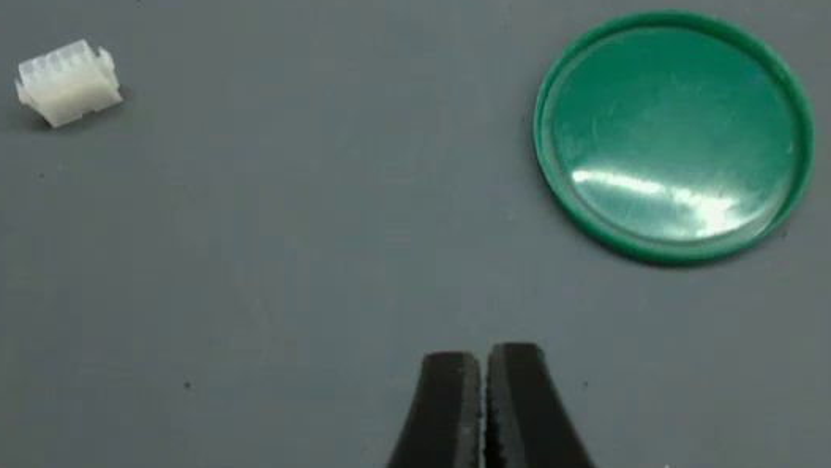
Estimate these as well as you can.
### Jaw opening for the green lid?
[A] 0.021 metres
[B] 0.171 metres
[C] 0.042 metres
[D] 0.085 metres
D

